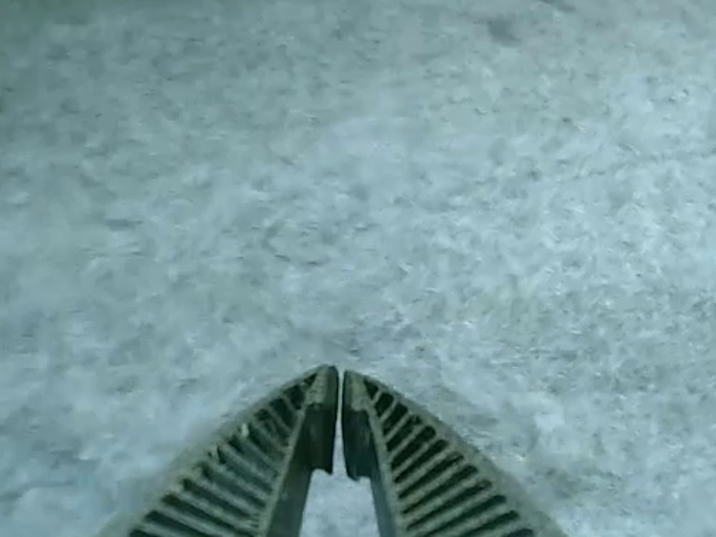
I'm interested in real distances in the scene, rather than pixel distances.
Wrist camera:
Straight-line distance, the spot at column 101, row 209 to the spot at column 175, row 368: 7 cm.
The spot at column 175, row 368 appears at a camera distance of 20 cm.
The spot at column 206, row 203 and the spot at column 220, row 147 sit about 3 cm from each other.
The spot at column 470, row 212 and the spot at column 13, row 318 sit about 16 cm from each other.
The z-distance from the camera to the spot at column 101, row 209 is 23 cm.
Measured from the camera, the spot at column 80, row 506 is 18 cm away.
From the lens, the spot at column 470, row 212 is about 23 cm away.
The spot at column 206, row 203 lies at roughly 23 cm from the camera.
